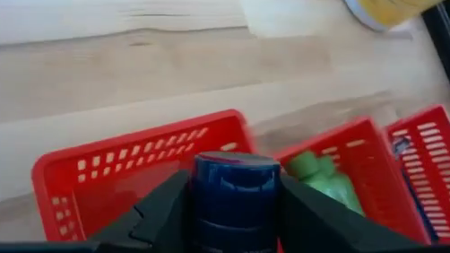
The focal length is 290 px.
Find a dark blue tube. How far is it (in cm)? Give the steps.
Position in the image: (234, 203)
Endpoints: (193, 221), (275, 221)
Apparent size = 275 − 193 = 82 px
Real size ≈ 2.5 cm
Depth = focal length × real size / apparent size = 290 × 2.5 / 82 = 8.8 cm
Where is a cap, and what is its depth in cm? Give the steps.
Position in the image: (235, 176)
Endpoints: (190, 184), (276, 194)
Apparent size = √((276 − 190)² + (194 − 184)²) = 87 px
Real size ≈ 2.7 cm
Depth = focal length × real size / apparent size = 290 × 2.7 / 87 = 9.0 cm
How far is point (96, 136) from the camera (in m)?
0.192
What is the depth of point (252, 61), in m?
0.270
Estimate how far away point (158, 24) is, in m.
0.235
